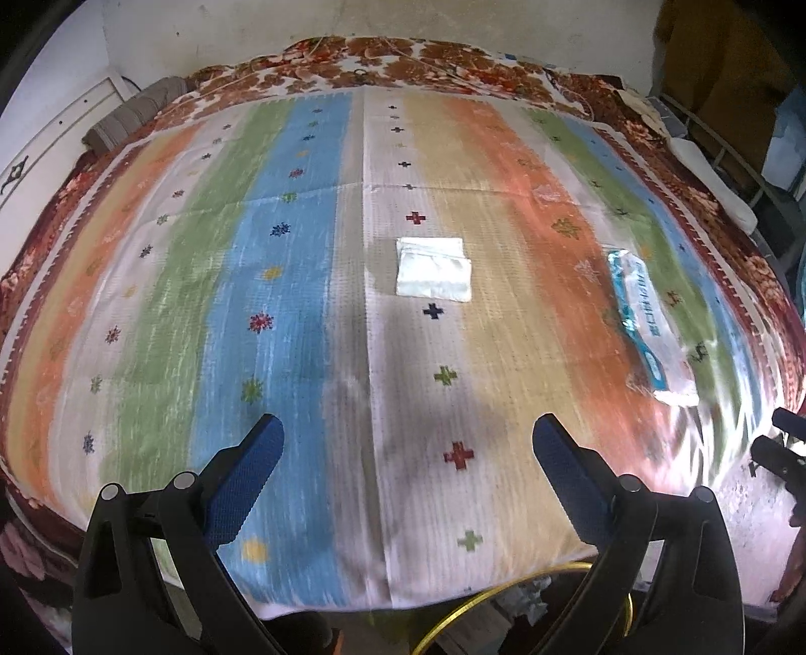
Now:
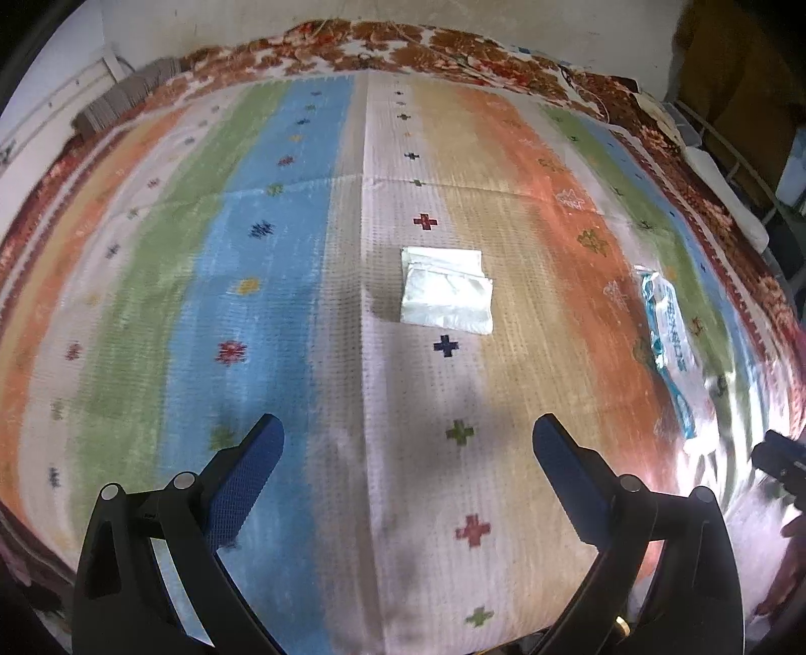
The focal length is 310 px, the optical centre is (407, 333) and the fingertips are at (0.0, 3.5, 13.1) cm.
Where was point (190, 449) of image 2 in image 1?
[224, 402]
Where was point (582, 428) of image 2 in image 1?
[552, 376]
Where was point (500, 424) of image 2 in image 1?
[479, 370]
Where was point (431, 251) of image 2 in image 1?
[420, 239]
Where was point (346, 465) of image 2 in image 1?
[354, 402]
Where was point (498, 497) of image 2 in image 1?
[480, 428]
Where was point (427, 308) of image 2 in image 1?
[417, 283]
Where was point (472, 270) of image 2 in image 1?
[454, 253]
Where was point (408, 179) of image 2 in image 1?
[401, 184]
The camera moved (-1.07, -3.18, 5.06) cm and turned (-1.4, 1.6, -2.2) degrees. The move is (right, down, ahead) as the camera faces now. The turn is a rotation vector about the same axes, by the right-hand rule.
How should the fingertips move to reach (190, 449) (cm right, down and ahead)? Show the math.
Same point in image 1: (224, 402)
Lens distortion: too large to triangulate
Depth: about 14.8 cm
Right of the camera: about -13.6 cm
Down from the camera: about 7.2 cm
From the fingertips = (right, down, depth) - fingertips = (-13.6, 7.2, 14.8) - (0.0, 3.5, 13.1) = (-13.6, 3.7, 1.7) cm
Between the fingers? no
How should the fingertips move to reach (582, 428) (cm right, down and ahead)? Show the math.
Same point in image 1: (552, 376)
Lens distortion: too large to triangulate
Depth: about 18.2 cm
Right of the camera: about 12.0 cm
Down from the camera: about 6.5 cm
From the fingertips = (right, down, depth) - fingertips = (12.0, 6.5, 18.2) - (0.0, 3.5, 13.1) = (12.0, 3.0, 5.1) cm
Between the fingers? no
